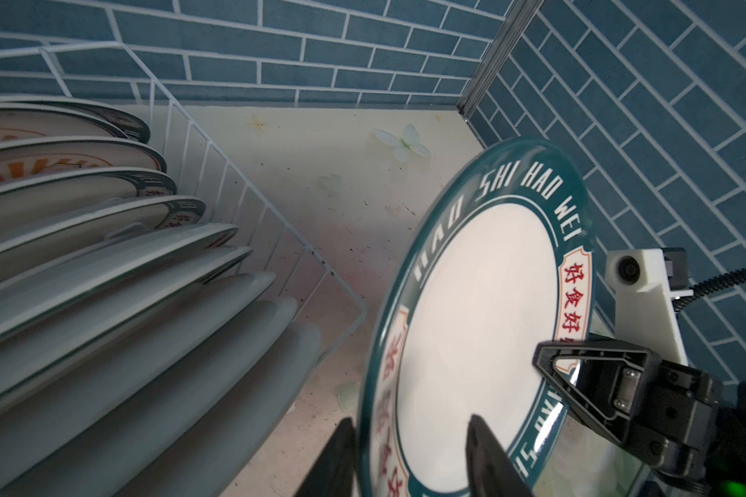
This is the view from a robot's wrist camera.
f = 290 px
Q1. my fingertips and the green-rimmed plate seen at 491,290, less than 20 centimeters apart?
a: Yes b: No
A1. a

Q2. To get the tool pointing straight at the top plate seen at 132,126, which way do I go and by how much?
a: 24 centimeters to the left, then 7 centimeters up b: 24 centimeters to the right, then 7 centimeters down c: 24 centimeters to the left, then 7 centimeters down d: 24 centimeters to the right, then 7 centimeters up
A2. a

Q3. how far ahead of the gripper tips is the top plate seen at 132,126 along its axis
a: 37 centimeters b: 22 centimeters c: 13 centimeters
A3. b

